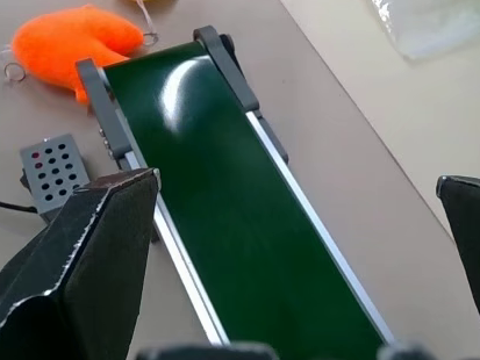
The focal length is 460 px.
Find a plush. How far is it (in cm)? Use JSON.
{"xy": [49, 45], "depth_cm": 38.2}
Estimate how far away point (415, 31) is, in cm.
48.8
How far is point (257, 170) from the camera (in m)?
0.302
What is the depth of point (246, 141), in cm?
31.9
